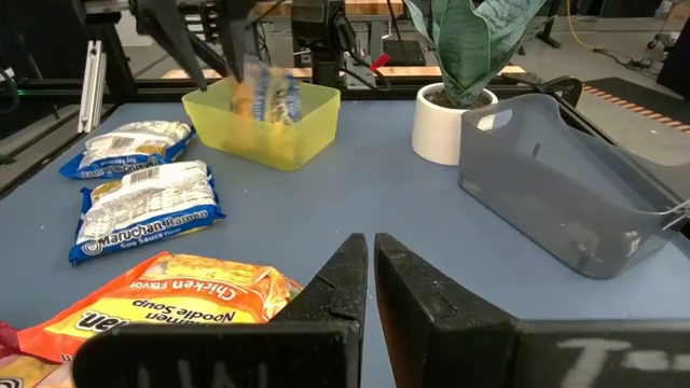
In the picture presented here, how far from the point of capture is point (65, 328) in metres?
0.195

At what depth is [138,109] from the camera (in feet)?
1.988

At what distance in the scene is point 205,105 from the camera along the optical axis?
19.23 inches

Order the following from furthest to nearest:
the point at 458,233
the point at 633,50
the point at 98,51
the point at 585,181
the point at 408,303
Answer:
the point at 633,50
the point at 98,51
the point at 585,181
the point at 458,233
the point at 408,303

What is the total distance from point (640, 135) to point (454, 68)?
2420 millimetres

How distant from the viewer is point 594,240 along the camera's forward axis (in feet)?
0.914

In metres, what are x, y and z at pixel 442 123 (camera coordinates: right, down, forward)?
(0.117, -0.083, 0.417)

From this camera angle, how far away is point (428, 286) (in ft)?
0.233

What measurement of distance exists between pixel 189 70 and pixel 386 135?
11.23 inches

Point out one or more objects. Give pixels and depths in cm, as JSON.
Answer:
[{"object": "yellow-and-blue noodle packet", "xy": [267, 97], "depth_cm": 41.1}, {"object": "yellow bin", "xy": [264, 136], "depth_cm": 42.0}]

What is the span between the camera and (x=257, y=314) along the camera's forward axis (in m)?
0.218

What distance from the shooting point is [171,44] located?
302mm

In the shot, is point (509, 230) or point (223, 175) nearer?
point (509, 230)

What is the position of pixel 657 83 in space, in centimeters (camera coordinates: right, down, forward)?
(249.3, -87.5, 277.2)

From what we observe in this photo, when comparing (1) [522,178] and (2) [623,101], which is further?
(2) [623,101]

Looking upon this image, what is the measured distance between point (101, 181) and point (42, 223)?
3.08 inches

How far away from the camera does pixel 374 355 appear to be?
0.802 ft

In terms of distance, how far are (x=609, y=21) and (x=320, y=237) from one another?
17.896 ft
